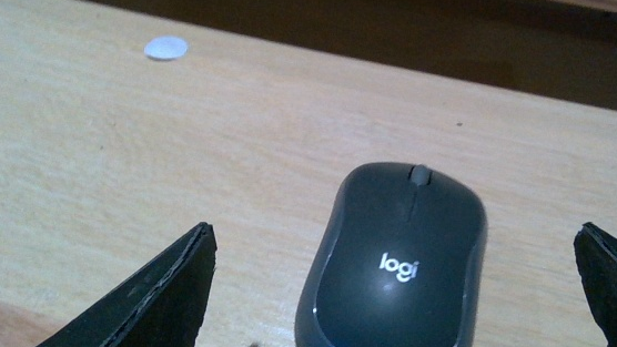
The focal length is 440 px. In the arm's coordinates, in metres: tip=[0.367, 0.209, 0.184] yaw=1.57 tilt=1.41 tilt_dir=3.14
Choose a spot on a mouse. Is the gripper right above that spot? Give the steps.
Mouse: pixel (394, 282)
Going straight down, the gripper lands at: (373, 327)
Error right in the image ≈ 0.006 m
Error up in the image ≈ 0.012 m
Image right, in the arm's axes = (cos(yaw), sin(yaw)) = (cos(1.57), sin(1.57)) = (0.001, 1.000)
Image up, in the arm's axes = (-sin(yaw), cos(yaw)) = (-1.000, 0.001)
Move = error right × image right + error up × image up = 0.006 × (0.001, 1.000) + 0.012 × (-1.000, 0.001) = (-0.012, 0.006) m
Goal = tip + move = (0.367, 0.209) + (-0.012, 0.006) = (0.355, 0.215) m
Distance to move = √((-0.012)² + 0.006²) = 0.013 m
Lined up (within 0.02 m)? 0.013 < 0.02, so yes
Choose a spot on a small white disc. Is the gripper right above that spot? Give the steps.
Small white disc: pixel (168, 49)
Going straight down, the gripper lands at: (373, 327)
Error right in the image ≈ -0.118 m
Error up in the image ≈ 0.174 m
Image right, in the arm's axes = (cos(yaw), sin(yaw)) = (cos(1.57), sin(1.57)) = (0.001, 1.000)
Image up, in the arm's axes = (-sin(yaw), cos(yaw)) = (-1.000, 0.001)
Move = error right × image right + error up × image up = -0.118 × (0.001, 1.000) + 0.174 × (-1.000, 0.001) = (-0.174, -0.118) m
Goal = tip + move = (0.367, 0.209) + (-0.174, -0.118) = (0.193, 0.091) m
Distance to move = √((-0.174)² + (-0.118)²) = 0.210 m
Lined up (within 0.02 m)? 0.210 ≥ 0.02, so no
